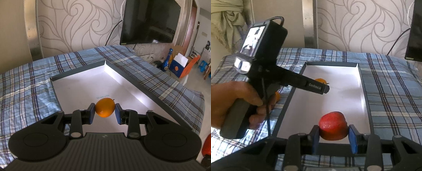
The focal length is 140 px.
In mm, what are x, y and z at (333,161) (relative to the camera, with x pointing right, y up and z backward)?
(28, -132, -222)

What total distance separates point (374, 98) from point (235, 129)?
33.3 centimetres

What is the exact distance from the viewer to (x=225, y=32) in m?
0.591

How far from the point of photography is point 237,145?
0.250 m

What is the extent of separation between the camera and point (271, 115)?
33.4cm

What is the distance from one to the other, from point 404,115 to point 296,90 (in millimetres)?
283

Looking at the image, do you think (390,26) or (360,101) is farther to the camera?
(390,26)

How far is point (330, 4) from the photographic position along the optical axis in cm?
61.8

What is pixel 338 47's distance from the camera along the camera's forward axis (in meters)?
0.742

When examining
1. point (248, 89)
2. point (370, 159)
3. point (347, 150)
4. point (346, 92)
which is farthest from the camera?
point (346, 92)

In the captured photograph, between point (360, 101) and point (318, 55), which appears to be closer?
point (360, 101)

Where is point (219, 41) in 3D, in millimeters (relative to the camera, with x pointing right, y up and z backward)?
(-524, 241, -607)

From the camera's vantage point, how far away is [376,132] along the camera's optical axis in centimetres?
26.2

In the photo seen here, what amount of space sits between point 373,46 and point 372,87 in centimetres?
38.3

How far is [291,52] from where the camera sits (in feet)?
1.996

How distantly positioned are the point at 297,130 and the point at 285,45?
0.564m

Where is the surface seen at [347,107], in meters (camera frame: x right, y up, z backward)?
(0.074, -0.052, -0.335)

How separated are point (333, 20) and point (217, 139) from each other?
684 mm

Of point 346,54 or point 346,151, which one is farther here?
point 346,54

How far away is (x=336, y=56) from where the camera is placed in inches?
22.77

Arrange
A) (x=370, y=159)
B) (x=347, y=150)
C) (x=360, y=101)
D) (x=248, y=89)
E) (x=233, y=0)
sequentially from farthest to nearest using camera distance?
(x=233, y=0) → (x=360, y=101) → (x=347, y=150) → (x=248, y=89) → (x=370, y=159)

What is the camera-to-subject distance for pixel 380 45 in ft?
2.223

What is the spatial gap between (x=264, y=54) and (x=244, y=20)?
0.650 metres
